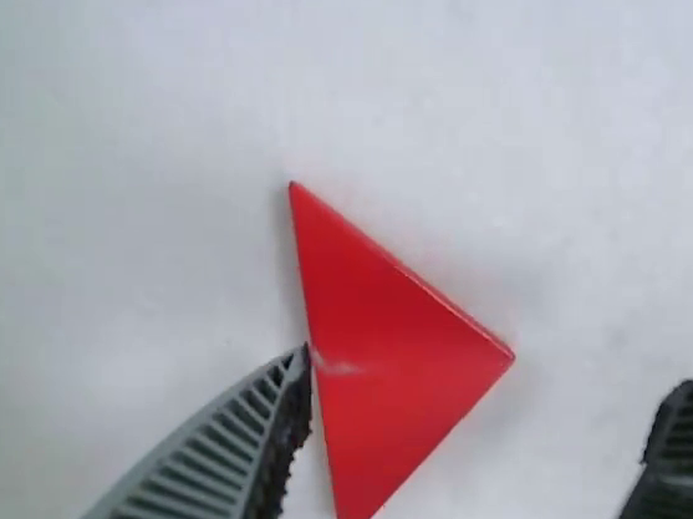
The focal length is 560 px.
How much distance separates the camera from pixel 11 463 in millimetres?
163

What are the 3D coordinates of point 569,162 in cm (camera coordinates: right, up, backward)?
(5.5, 2.4, -13.9)

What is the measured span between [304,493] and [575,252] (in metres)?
0.100

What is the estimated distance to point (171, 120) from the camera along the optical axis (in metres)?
0.144

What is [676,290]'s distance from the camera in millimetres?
143

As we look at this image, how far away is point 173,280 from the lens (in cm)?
15.1

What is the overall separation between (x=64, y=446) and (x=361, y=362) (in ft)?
0.304

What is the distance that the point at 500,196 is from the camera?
14.2 cm

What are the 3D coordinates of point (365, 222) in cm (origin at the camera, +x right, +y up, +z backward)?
(0.5, 1.0, -14.6)

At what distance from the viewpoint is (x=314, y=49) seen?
13.8 cm

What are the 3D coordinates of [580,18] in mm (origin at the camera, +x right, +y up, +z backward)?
(55, 56, -133)

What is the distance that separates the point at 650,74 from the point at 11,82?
157 mm

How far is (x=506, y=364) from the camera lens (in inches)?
5.60

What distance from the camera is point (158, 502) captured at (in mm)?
82

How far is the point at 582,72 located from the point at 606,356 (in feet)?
0.236

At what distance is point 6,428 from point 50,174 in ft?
0.246

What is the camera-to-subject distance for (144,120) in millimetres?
144

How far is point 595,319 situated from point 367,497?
2.96 inches
